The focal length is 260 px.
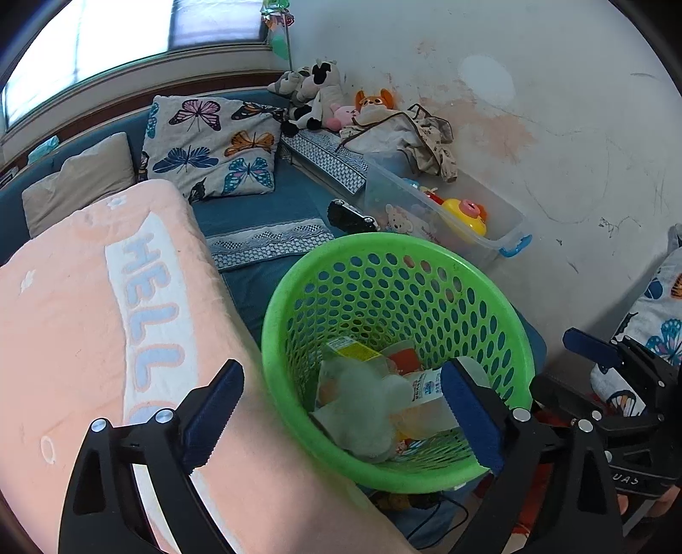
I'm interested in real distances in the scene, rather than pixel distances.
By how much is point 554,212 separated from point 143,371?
877 mm

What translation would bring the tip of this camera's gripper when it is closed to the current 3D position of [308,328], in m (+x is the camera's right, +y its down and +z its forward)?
(-0.038, 0.011, 0.176)

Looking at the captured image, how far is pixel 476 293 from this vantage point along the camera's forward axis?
0.289m

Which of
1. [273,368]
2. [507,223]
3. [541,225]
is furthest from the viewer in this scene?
[507,223]

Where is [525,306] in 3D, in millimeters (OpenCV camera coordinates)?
(593, 52, 690)

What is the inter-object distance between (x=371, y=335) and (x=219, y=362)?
0.892 ft

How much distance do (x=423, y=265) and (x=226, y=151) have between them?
901 mm

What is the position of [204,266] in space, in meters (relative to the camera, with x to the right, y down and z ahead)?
(-0.141, -0.024, 0.247)

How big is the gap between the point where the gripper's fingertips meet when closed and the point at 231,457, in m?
0.109

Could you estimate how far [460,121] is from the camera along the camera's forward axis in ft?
2.084

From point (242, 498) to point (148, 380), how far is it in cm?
11.7

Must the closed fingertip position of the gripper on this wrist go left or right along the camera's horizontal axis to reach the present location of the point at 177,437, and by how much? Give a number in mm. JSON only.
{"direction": "left", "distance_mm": 49}

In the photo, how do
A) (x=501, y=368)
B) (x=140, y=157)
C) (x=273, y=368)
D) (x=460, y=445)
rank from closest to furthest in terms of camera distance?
1. (x=273, y=368)
2. (x=460, y=445)
3. (x=501, y=368)
4. (x=140, y=157)

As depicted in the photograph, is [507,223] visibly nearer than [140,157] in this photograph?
Yes

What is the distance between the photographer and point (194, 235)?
27.6 cm

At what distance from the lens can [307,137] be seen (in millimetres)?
946

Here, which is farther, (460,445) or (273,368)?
(460,445)

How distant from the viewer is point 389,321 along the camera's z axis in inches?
15.30

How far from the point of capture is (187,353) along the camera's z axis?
18.4 cm

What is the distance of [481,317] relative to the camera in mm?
288

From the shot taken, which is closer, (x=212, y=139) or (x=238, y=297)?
(x=238, y=297)

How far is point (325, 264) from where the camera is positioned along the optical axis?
0.266 m

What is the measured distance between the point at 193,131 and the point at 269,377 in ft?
3.284

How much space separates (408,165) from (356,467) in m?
0.813

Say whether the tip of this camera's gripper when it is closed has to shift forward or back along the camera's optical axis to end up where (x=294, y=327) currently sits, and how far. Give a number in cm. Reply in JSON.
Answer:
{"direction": "forward", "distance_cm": 12.1}

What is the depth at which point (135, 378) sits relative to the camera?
15.8 centimetres

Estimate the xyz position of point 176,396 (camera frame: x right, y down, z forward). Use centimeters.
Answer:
(-12.5, 8.1, 15.9)
